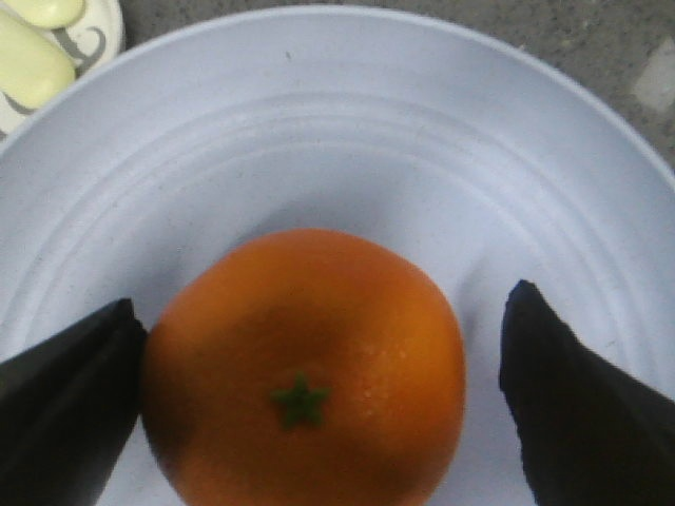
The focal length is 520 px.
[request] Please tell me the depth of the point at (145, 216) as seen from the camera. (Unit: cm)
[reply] 16.8cm
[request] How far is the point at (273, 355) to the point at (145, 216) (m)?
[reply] 0.101m
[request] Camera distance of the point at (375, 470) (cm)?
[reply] 8.4cm
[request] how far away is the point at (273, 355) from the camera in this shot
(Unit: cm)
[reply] 8.6cm
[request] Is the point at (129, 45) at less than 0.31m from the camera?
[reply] Yes
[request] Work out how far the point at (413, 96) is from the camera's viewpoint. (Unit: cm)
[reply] 16.6cm
